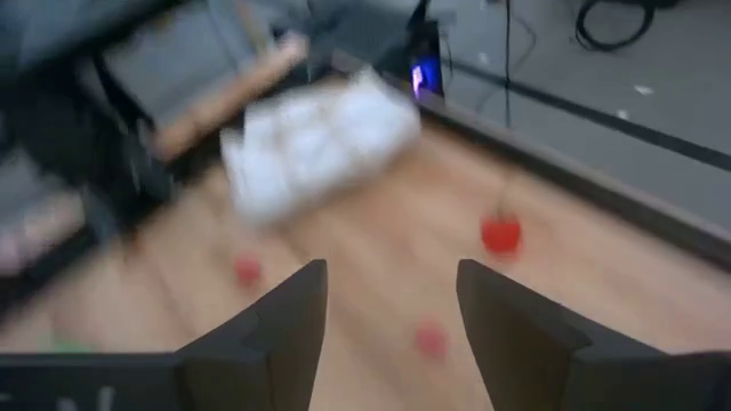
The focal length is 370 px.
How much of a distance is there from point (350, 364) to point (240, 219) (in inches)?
9.60

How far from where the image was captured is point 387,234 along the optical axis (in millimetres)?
418

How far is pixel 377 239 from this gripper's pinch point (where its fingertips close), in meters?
0.309

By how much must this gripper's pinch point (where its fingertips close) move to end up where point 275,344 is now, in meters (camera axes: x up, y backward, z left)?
(-0.004, 0.050, 0.025)

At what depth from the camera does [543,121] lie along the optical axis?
157.5 centimetres

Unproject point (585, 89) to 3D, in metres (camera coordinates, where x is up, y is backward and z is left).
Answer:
(0.517, -1.617, -0.983)

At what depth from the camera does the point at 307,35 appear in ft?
3.545

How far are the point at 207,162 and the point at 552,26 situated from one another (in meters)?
2.040

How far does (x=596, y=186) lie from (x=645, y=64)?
171.3 centimetres

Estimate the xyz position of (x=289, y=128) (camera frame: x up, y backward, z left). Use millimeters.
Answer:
(109, -513, 102)

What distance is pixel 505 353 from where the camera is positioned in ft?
0.256

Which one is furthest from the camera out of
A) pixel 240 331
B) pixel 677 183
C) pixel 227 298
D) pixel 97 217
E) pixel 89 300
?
pixel 677 183

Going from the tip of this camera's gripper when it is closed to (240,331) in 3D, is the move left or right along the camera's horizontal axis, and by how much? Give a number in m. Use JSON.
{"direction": "left", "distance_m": 0.031}

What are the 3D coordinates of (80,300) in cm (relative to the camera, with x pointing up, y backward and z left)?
(-12.1, -46.9, 36.2)

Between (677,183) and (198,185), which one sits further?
(677,183)

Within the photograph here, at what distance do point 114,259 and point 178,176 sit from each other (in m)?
0.142

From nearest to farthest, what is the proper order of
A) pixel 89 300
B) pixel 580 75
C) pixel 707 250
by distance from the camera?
pixel 707 250 < pixel 89 300 < pixel 580 75

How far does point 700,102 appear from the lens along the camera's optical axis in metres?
1.437

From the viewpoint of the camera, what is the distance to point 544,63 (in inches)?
69.96

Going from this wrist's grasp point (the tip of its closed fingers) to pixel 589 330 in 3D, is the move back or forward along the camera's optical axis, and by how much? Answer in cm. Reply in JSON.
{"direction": "back", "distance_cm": 4.5}

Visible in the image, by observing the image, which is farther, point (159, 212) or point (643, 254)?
point (159, 212)

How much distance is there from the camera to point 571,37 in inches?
72.52

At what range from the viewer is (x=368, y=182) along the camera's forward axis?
471 millimetres

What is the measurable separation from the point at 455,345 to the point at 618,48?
1.972 meters

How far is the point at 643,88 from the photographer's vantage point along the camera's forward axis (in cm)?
154.0

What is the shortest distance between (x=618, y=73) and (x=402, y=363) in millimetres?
1848

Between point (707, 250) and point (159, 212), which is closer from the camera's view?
point (707, 250)
